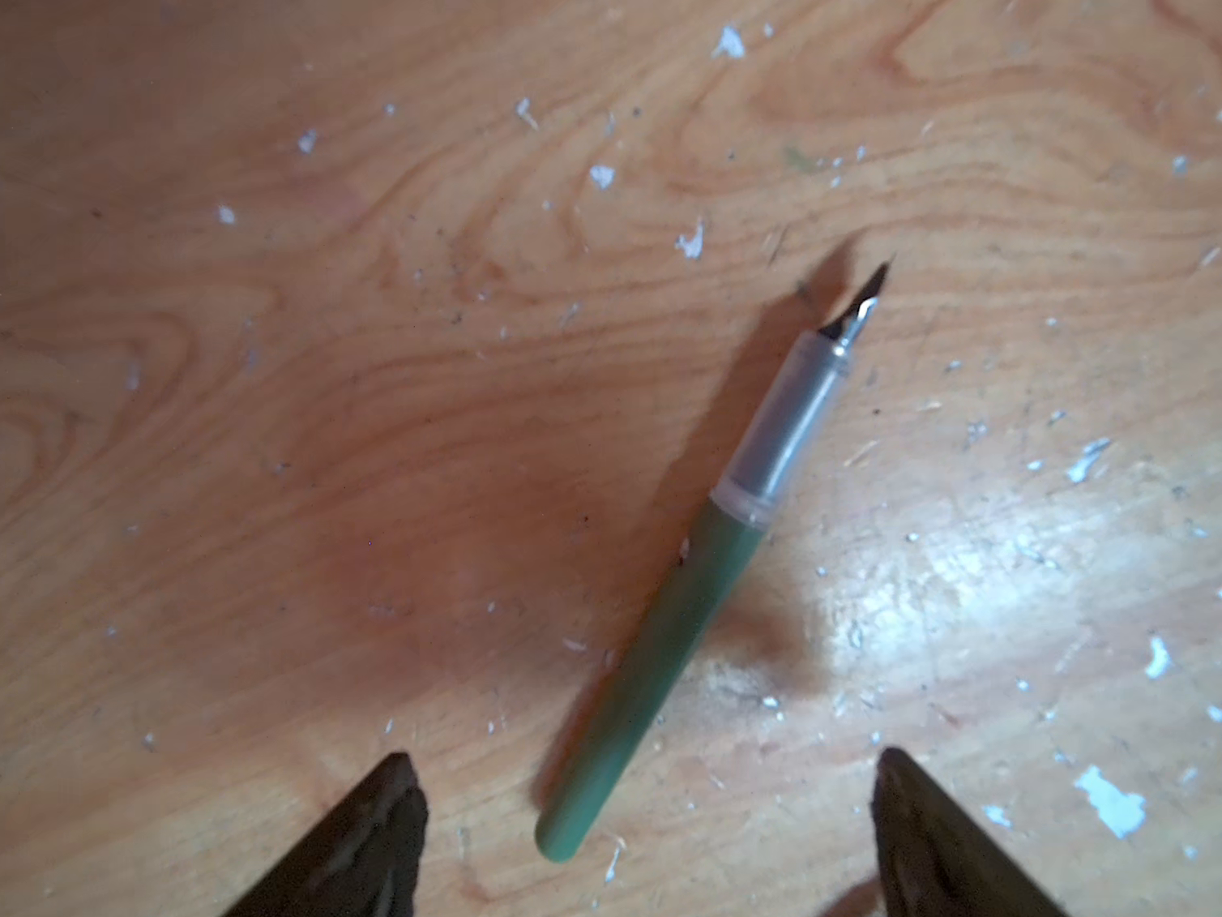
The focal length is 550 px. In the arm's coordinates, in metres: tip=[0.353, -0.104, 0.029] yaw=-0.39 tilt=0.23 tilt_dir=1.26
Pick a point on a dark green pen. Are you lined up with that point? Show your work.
Dark green pen: pixel (690, 606)
Going straight down, the gripper lands at: (636, 727)
Offset right in the picture: about 0.010 m
Offset up in the picture: about 0.025 m
Picture right, in the arm's axes = (cos(yaw), sin(yaw)) = (cos(-0.39), sin(-0.39)) = (0.925, -0.380)
Picture up, in the arm's axes = (-sin(yaw), cos(yaw)) = (0.380, 0.925)
Move = offset right * picture right + offset up * picture up = 0.010 * (0.925, -0.380) + 0.025 * (0.380, 0.925) = (0.019, 0.019) m
Target = tip + move = (0.353, -0.104) + (0.019, 0.019) = (0.372, -0.085) m
Distance to move = sqrt(0.019^2 + 0.019^2) = 0.027 m
Lined up (within 0.02 m)? 0.027 >= 0.02, so no
